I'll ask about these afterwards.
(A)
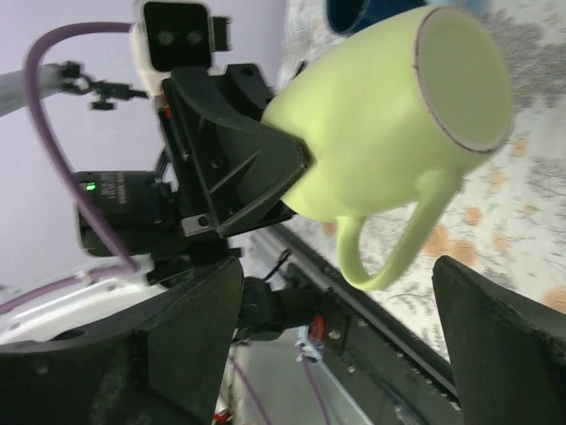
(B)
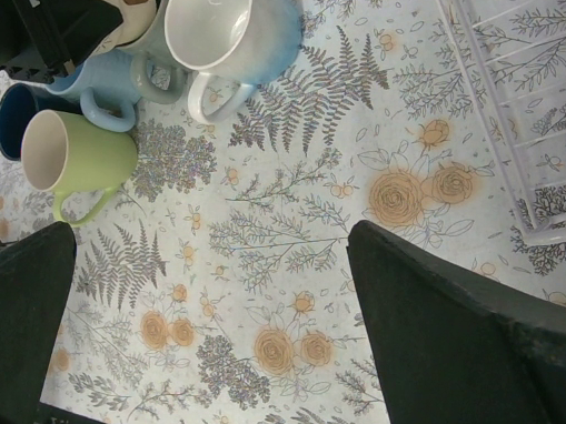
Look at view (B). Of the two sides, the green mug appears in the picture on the left.
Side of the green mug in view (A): right.
